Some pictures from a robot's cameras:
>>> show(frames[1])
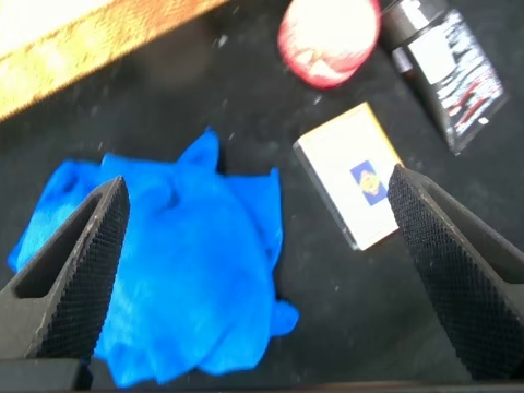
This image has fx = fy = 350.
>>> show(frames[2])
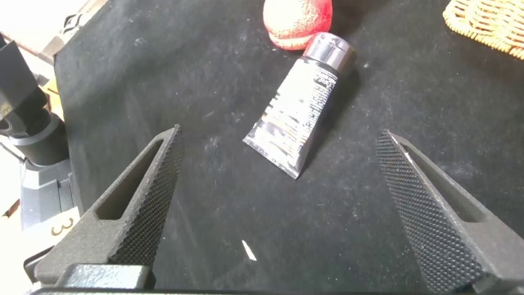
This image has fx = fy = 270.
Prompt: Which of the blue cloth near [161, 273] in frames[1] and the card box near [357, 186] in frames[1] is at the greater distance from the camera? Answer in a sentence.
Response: As for the blue cloth near [161, 273] in frames[1] and the card box near [357, 186] in frames[1], the farther away is the card box.

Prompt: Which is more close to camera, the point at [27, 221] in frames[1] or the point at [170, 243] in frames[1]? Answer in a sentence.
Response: Looking at the point at [27, 221] in frames[1] and the point at [170, 243] in frames[1], the camera sits closer to the point at [170, 243] in frames[1].

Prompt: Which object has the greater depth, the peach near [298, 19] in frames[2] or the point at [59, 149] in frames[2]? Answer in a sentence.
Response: Of the peach near [298, 19] in frames[2] and the point at [59, 149] in frames[2], the one with the larger depth is the point at [59, 149] in frames[2].

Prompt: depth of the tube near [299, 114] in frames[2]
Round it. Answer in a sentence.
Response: By my estimate, the tube near [299, 114] in frames[2] is 0.25 m from the camera.

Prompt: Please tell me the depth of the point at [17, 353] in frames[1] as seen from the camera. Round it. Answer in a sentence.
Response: The estimated depth of the point at [17, 353] in frames[1] from the camera is 0.06 m.

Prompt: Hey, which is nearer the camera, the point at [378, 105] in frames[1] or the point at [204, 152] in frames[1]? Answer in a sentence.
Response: When the point at [378, 105] in frames[1] and the point at [204, 152] in frames[1] are compared by distance to the camera, the closer is the point at [204, 152] in frames[1].

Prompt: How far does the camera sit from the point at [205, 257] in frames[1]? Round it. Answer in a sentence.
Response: Seen from the camera, the point at [205, 257] in frames[1] lies at a depth of 0.21 m.

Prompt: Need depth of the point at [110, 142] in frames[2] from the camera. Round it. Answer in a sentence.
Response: Along the camera's viewing axis, the point at [110, 142] in frames[2] is 0.41 m out.

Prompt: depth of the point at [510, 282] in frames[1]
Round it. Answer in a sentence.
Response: The estimated depth of the point at [510, 282] in frames[1] from the camera is 0.08 m.

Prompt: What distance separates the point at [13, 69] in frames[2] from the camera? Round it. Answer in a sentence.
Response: The camera is separated from the point at [13, 69] in frames[2] by 0.38 m.

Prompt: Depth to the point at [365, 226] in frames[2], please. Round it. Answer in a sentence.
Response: The distance between the lens and the point at [365, 226] in frames[2] is 0.21 m.

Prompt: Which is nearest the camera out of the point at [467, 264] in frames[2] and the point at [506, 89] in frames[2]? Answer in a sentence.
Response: Of the point at [467, 264] in frames[2] and the point at [506, 89] in frames[2], the shallower in depth is the point at [467, 264] in frames[2].

